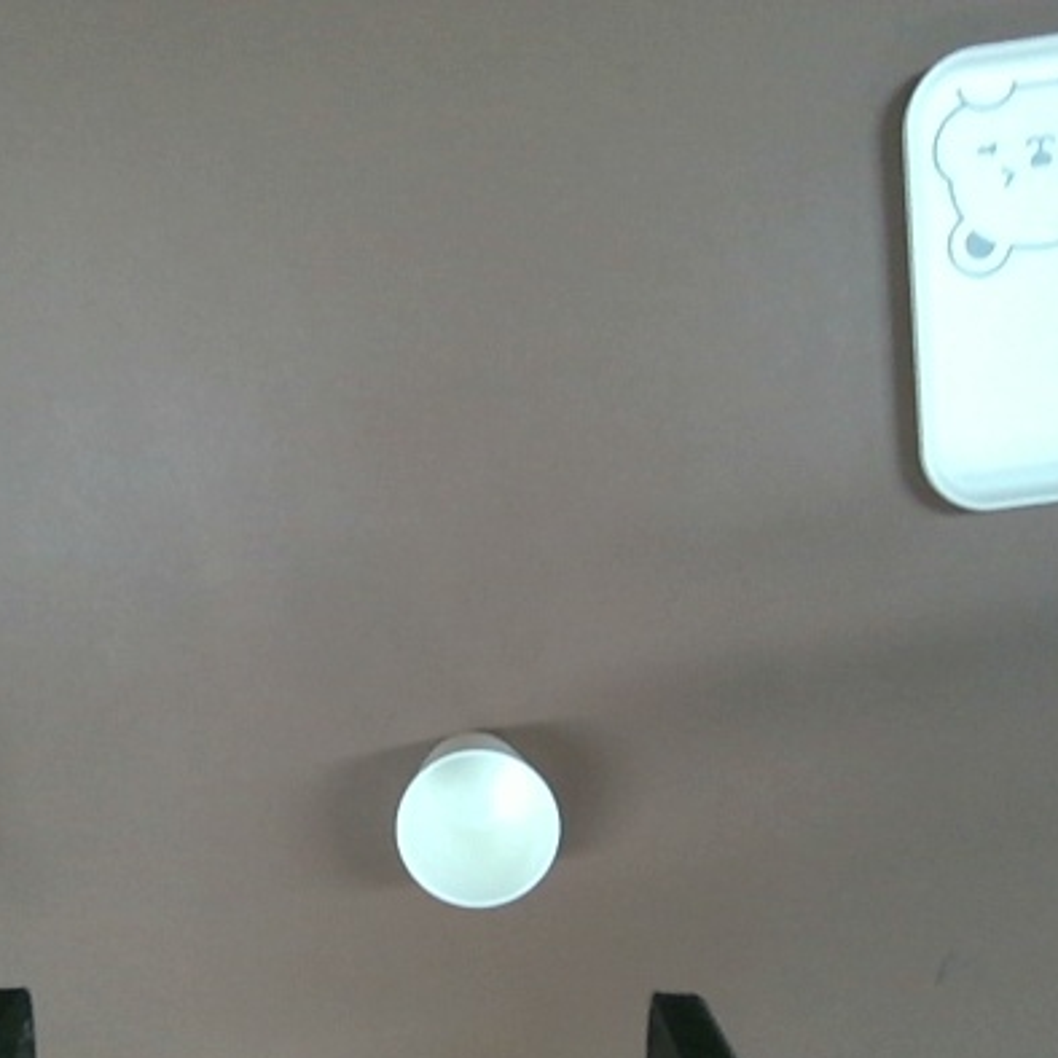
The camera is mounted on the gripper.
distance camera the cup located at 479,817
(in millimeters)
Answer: Depth: 489 millimeters.
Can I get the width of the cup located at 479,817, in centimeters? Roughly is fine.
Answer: I'd put it at 8 centimeters.
